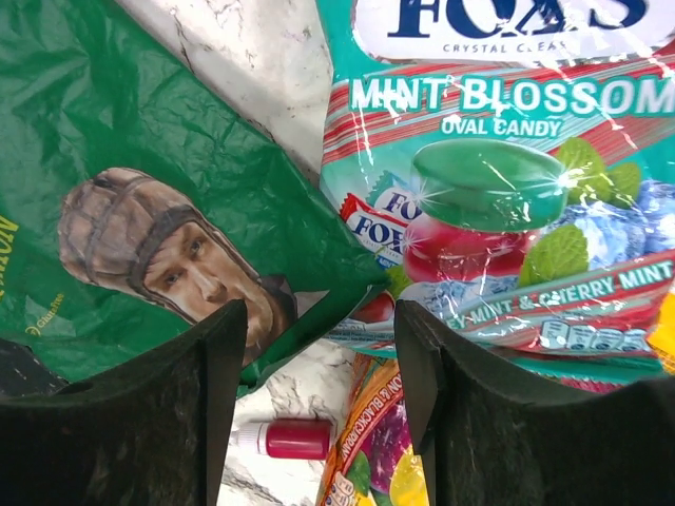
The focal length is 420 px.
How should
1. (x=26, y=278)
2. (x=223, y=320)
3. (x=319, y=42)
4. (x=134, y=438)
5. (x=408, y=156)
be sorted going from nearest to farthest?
(x=134, y=438) < (x=223, y=320) < (x=408, y=156) < (x=319, y=42) < (x=26, y=278)

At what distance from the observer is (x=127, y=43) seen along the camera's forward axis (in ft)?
0.474

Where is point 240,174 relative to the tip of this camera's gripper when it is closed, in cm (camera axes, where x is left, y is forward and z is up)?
(2.9, 0.3, 4.8)

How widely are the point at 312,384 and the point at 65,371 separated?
0.140 meters

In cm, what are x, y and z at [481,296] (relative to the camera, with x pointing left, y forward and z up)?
(-5.1, 14.8, -1.5)

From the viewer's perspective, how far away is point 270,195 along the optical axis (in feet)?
0.503

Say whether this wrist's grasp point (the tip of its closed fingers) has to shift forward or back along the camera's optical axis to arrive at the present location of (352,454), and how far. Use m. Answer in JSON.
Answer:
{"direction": "forward", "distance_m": 0.049}

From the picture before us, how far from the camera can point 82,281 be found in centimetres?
19.2

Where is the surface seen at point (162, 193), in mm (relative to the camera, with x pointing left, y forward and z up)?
(70, 164, 24)

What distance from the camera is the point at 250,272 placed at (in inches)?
6.82

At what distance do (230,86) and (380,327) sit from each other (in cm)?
11.6

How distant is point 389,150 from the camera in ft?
0.455

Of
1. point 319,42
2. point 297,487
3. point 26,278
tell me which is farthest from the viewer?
point 297,487

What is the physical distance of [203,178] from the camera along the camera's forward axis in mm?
157

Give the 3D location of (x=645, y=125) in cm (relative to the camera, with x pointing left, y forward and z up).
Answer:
(-9.2, 12.3, 3.9)

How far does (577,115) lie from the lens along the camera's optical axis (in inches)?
5.00

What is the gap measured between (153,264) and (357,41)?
0.413 ft

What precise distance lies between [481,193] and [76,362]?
22.7 centimetres

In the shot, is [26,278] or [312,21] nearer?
[312,21]

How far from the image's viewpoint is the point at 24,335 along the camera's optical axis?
0.216 metres

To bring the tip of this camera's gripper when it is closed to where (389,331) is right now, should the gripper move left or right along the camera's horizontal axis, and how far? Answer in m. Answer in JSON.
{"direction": "right", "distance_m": 0.026}

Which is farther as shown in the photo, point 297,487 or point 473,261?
point 297,487

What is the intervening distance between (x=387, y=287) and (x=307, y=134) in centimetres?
7.4

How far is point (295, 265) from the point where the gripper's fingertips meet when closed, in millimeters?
21

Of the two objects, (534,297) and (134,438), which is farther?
(534,297)

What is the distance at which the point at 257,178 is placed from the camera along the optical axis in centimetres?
15.2

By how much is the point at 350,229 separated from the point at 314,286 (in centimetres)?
2.8
